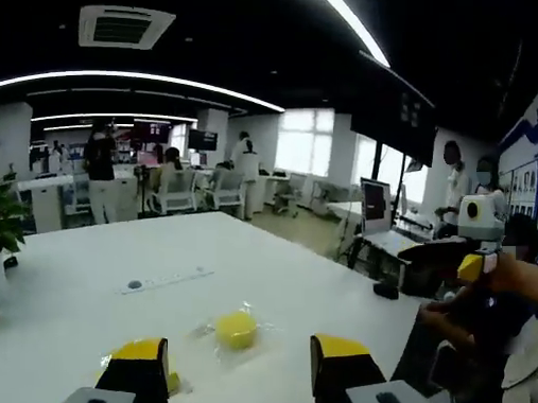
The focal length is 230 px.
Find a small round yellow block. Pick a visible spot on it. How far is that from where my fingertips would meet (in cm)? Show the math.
Where the fingertips would meet: pixel (235, 322), depth ≈ 12.4 cm
Small round yellow block: pixel (237, 328), depth ≈ 41.3 cm
Forward = object depth - fingertip depth = 41.3 - 12.4 = 28.9 cm
Right of the fingertips ≈ -0.2 cm
Down from the fingertips ≈ 13.0 cm
Total distance = √(forward² + right² + down²) = √(28.9² + (-0.2)² + 13.0²) = 31.7 cm
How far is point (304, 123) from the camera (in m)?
5.183
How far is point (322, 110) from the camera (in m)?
4.753
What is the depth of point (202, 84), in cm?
373.6
